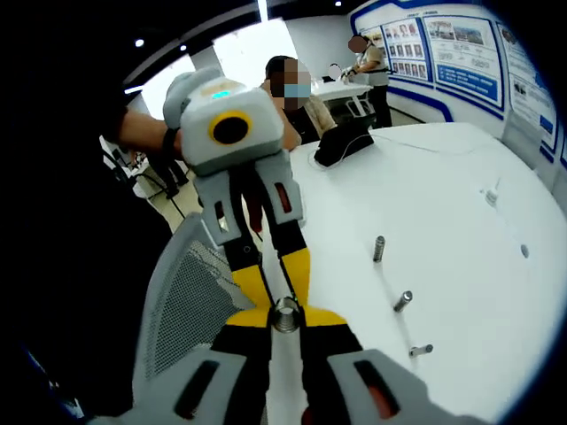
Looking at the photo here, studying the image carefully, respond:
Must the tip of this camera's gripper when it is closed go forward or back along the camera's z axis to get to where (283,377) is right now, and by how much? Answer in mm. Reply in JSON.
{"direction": "forward", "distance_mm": 70}

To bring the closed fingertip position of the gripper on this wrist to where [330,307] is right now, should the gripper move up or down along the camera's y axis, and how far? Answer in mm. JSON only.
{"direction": "down", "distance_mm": 74}

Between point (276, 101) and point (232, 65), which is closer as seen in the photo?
point (276, 101)

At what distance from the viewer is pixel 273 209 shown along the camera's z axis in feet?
0.452

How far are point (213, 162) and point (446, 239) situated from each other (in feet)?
1.288

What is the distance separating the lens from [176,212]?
2257 millimetres

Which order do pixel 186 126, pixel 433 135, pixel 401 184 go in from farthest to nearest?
pixel 433 135 > pixel 401 184 > pixel 186 126

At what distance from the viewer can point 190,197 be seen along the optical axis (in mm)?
2468

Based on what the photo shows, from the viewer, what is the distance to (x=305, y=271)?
0.126m

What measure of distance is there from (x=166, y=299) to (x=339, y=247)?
304 mm

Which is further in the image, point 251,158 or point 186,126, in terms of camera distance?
point 251,158

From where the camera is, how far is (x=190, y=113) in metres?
0.087

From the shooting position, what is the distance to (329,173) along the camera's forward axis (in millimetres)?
510

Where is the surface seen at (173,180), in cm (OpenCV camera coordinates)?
(-182.1, -62.6, 254.3)

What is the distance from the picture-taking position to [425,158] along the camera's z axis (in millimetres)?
438

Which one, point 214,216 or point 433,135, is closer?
point 214,216

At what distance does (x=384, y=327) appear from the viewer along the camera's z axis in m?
0.209

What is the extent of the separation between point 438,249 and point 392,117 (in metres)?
3.290

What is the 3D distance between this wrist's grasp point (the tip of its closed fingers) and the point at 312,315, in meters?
0.039

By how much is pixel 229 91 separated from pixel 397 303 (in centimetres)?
30.1

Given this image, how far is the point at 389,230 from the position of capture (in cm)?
32.1

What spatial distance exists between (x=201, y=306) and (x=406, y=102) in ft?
12.042

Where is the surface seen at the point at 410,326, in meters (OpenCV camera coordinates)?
(0.180, 0.156, 0.194)

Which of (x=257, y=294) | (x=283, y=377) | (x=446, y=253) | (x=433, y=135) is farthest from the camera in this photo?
(x=433, y=135)

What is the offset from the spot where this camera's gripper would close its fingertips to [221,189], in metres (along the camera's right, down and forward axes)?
(-0.056, -0.086, 0.015)

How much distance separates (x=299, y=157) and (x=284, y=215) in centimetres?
54.1

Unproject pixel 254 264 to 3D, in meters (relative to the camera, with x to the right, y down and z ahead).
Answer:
(-0.023, 0.031, 0.126)
